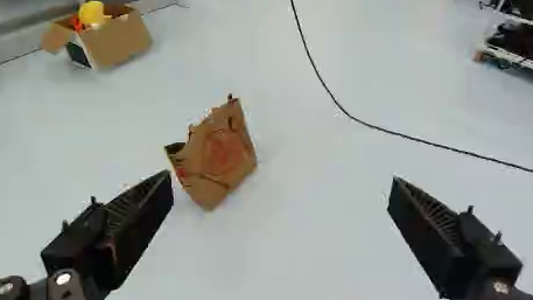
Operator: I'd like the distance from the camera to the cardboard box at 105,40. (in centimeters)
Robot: 193 centimeters.
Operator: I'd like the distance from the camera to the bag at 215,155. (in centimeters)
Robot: 114 centimeters.
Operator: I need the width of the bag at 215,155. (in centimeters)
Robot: 35 centimeters.
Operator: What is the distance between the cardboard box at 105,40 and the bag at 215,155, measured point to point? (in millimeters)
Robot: 1417 millimeters.
